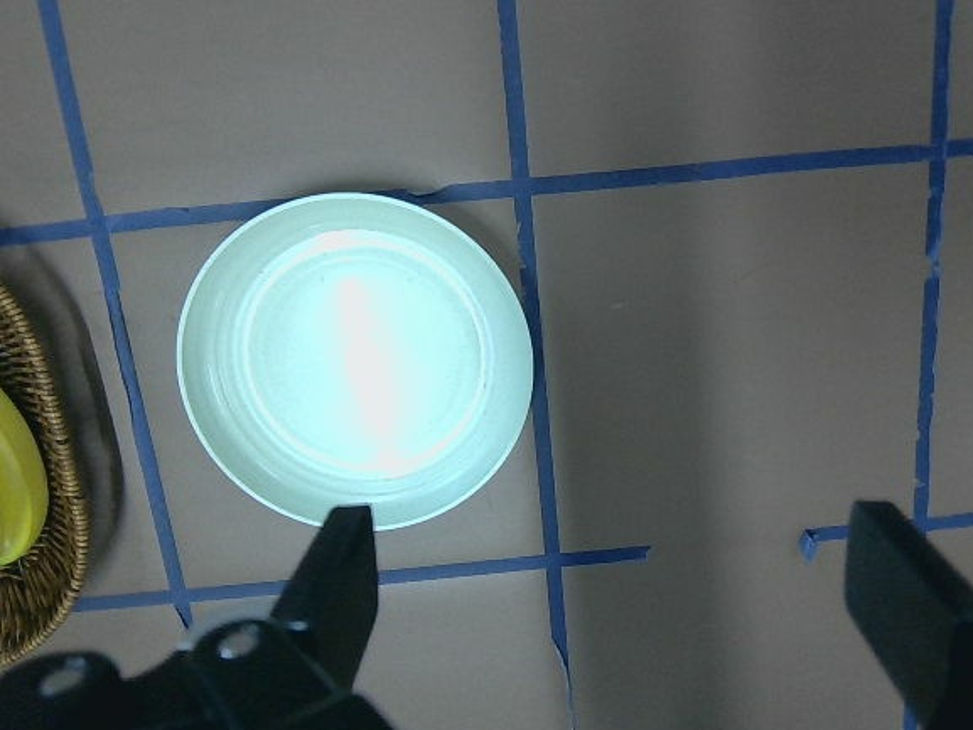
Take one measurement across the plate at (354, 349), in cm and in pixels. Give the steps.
True size ≈ 19.8 cm
Opposite edges: (177, 361), (532, 361)
Apparent size = 532 − 177 = 355 px
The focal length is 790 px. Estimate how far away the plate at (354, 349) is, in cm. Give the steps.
Depth = focal length × true size ÷ apparent size = 790 × 19.8 ÷ 355 = 44.1 cm
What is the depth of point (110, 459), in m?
0.476
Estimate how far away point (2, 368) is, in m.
0.444
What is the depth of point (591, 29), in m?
0.425
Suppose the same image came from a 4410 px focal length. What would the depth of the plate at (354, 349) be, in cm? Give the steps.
Depth = focal length × true size ÷ apparent size = 4410 × 19.8 ÷ 355 = 246.0 cm
